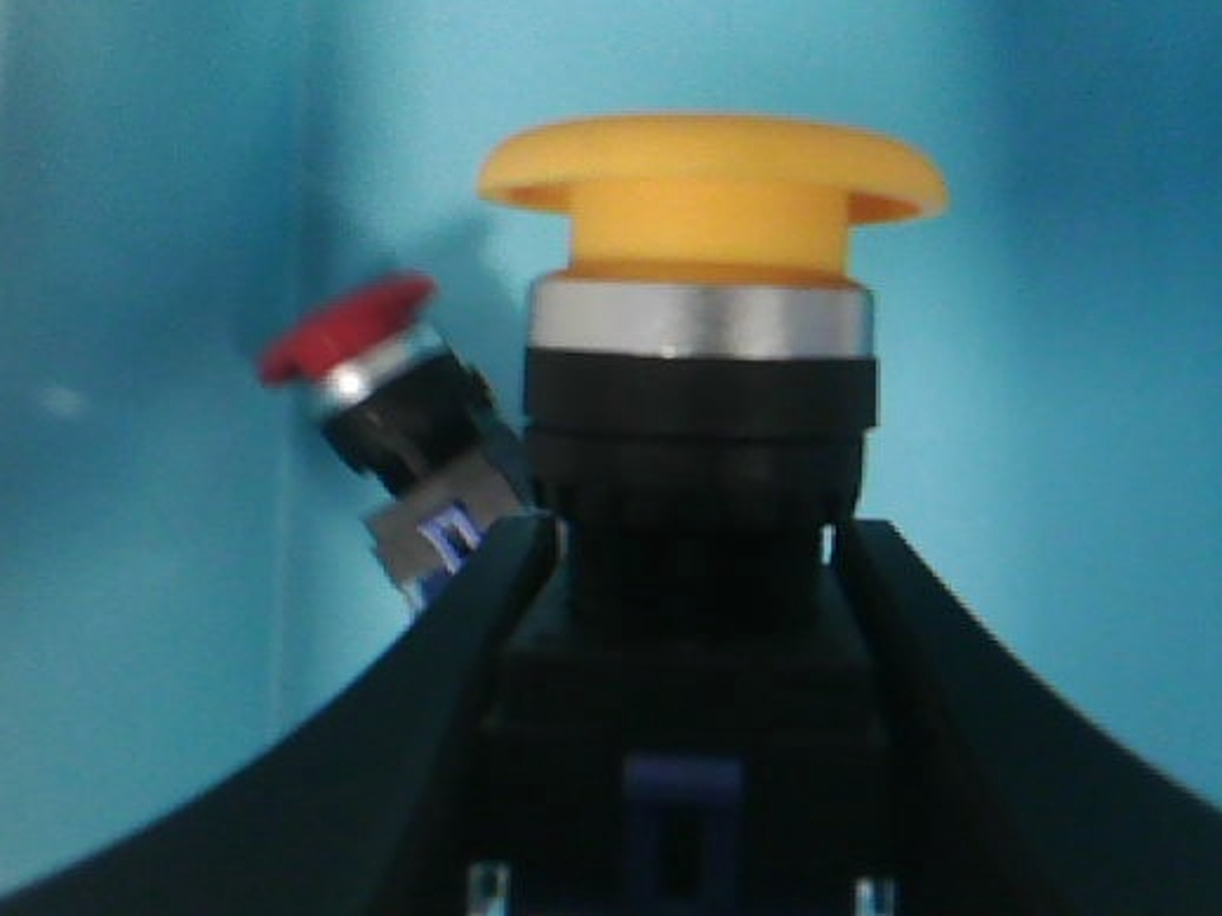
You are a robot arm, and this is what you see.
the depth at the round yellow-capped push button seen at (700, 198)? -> 95 mm
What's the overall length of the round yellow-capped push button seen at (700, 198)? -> 42 mm
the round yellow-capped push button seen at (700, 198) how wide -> 13 mm
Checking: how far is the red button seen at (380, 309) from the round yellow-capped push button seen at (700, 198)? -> 141 mm
